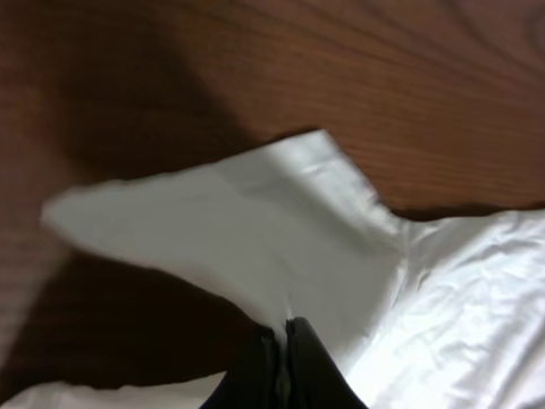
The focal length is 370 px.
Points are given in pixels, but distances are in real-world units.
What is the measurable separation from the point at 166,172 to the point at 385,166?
147mm

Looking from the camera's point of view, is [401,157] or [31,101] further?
[401,157]

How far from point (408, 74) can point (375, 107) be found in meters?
0.038

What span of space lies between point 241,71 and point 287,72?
0.029 m

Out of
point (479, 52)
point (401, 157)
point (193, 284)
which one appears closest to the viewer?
point (193, 284)

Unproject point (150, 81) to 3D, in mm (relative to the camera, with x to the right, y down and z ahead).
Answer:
(-64, -65, 195)

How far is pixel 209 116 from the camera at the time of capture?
0.208m

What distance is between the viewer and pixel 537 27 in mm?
304

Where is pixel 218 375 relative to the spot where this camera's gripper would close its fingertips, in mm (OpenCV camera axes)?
(-34, 69, 127)

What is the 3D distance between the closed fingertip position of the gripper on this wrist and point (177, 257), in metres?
0.124

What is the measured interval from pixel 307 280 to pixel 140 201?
11.2 centimetres

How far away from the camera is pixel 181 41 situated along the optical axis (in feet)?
0.652

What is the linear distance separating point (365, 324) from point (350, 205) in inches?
3.22

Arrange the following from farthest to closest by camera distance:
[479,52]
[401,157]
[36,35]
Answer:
[479,52] → [401,157] → [36,35]

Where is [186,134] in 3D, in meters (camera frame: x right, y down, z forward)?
(-0.047, -0.038, 0.204)

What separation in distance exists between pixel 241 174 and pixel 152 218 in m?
0.055

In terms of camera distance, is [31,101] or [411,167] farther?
[411,167]

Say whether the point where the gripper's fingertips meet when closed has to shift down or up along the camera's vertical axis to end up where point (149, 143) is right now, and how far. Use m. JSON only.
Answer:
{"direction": "up", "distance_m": 0.066}

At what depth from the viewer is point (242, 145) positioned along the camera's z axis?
21.6 cm

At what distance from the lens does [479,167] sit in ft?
0.955

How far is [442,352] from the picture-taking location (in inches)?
11.37

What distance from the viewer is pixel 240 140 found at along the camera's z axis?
0.707ft

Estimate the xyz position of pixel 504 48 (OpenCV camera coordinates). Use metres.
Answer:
(0.188, -0.127, 0.291)

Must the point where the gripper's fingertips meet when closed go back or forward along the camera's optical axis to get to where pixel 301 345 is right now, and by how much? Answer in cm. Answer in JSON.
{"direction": "back", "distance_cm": 2.1}

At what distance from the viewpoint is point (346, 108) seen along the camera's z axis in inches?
9.47

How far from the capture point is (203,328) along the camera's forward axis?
216mm

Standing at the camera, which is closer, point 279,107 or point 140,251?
point 140,251
